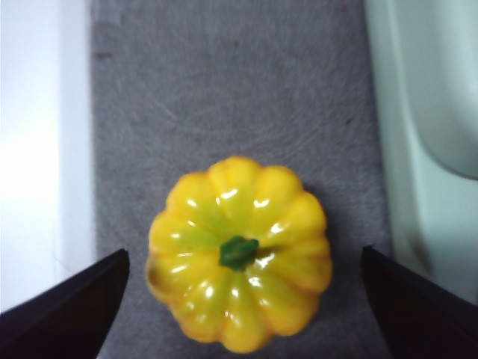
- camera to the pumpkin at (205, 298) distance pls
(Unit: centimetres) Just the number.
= 11.8
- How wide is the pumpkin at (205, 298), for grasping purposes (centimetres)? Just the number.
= 7.1
